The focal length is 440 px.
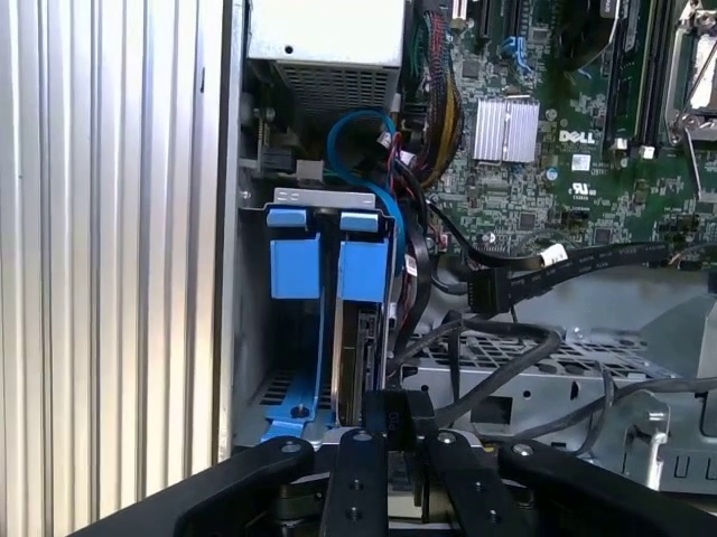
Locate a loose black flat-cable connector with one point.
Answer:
(484, 293)

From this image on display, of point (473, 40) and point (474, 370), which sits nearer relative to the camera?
point (474, 370)

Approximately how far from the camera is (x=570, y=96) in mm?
316

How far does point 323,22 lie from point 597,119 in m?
0.234

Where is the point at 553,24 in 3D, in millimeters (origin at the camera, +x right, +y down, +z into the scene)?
(138, -177, 310)

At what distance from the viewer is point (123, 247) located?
1.143 ft

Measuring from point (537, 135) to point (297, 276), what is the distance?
0.224 metres

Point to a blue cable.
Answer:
(333,142)

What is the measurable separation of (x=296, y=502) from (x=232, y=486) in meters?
0.019

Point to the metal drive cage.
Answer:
(538, 370)

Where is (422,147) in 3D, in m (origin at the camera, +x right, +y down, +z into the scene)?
(0.038, -0.075, 0.264)

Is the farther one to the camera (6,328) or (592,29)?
(6,328)

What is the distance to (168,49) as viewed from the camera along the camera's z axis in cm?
33.4

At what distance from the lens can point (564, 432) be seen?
25.7 centimetres

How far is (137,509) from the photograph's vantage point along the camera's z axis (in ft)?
0.275

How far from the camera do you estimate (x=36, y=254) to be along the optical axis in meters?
0.350

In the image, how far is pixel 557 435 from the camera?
25.8cm

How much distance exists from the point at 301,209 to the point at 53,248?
26.8 cm

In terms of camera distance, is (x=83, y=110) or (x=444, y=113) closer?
(x=444, y=113)

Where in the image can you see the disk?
(361,356)

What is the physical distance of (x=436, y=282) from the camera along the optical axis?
0.329 m
